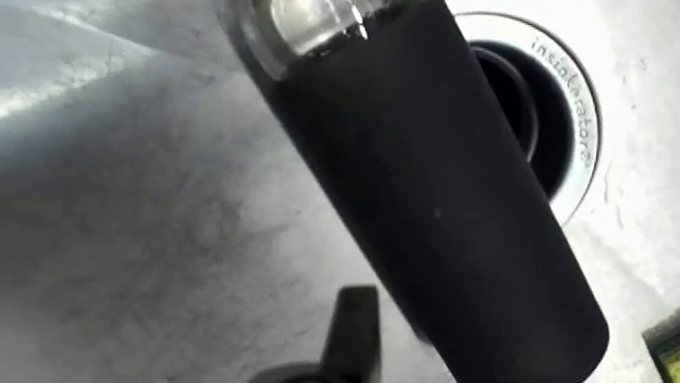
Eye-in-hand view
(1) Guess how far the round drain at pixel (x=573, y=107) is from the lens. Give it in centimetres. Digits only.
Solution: 37.1
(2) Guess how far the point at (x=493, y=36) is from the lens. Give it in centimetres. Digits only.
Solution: 36.0
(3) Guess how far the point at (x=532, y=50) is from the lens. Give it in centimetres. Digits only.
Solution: 36.3
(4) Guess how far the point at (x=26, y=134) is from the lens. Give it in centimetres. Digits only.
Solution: 35.1
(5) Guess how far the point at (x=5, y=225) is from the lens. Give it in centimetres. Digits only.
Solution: 35.7
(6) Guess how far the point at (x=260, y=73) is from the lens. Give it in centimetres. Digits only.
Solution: 32.2
